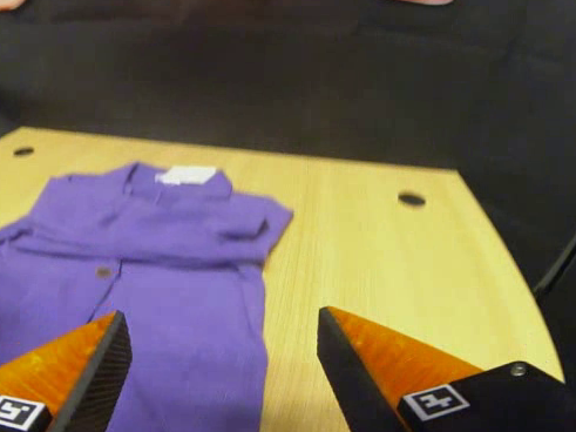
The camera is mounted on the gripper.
What's the distance from my viewpoint to point (250, 120), in metres?

I'd estimate 0.724 m.

What's the distance from my viewpoint to point (154, 189), in metres?

I'd estimate 0.611 m.

What's the distance from my viewpoint to point (496, 245), in metres?

I'd estimate 0.553 m.

What's the distance from my viewpoint to point (208, 26), in metres?

I'd estimate 0.579 m.

What's the distance from my viewpoint to point (59, 90), in metres?

I'd estimate 0.701 m.

What's the distance from my viewpoint to point (162, 147), in metres?

I'd estimate 0.790 m.

i need the depth for point (330, 133)
Measure in metres.

The camera is 0.729 m from point (330, 133).

From point (59, 90), how far is point (496, 245), in metres?

0.957 m

